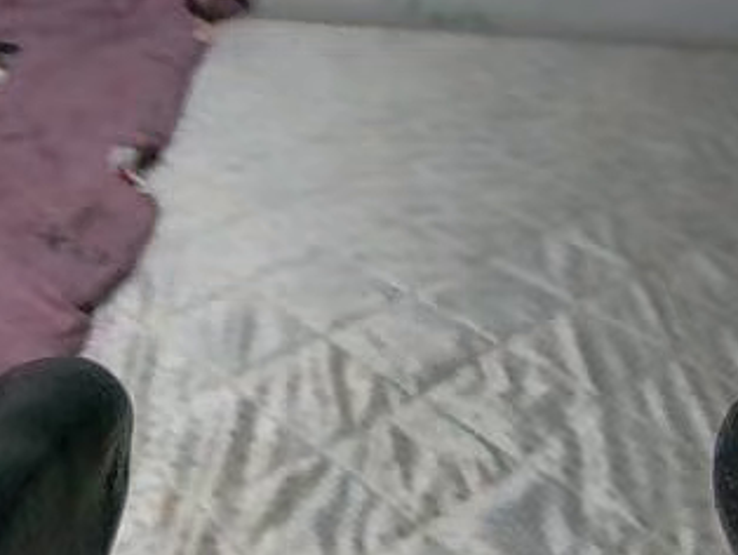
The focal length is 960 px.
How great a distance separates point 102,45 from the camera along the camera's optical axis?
1.166 m

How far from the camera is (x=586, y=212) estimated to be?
94.1 centimetres

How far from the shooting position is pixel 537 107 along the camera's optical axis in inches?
45.99

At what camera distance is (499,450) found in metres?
0.637

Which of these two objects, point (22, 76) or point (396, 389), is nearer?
point (396, 389)

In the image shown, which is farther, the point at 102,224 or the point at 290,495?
the point at 102,224

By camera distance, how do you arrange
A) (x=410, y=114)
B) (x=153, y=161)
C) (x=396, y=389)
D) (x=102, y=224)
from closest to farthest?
(x=396, y=389) < (x=102, y=224) < (x=153, y=161) < (x=410, y=114)

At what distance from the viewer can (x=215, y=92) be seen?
1.135m

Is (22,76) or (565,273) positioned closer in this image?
(565,273)

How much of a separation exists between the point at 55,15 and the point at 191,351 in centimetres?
68.3

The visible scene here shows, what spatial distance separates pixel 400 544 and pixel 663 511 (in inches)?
6.75

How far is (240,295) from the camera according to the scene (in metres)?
0.779

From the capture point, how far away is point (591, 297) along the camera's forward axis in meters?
0.810

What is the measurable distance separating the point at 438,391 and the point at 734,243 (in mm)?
388

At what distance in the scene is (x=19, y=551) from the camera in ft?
0.233

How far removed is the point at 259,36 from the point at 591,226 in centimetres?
60.0

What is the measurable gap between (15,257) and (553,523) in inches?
18.35

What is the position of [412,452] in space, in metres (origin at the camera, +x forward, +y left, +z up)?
(0.630, -0.028, -0.117)

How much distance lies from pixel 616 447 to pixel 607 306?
0.179 m

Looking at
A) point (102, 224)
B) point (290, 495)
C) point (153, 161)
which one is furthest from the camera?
point (153, 161)

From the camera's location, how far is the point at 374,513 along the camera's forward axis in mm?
581

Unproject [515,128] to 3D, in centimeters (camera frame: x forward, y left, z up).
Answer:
(110.7, -16.6, 16.7)

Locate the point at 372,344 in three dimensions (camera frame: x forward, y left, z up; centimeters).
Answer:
(73.0, -0.2, -5.2)
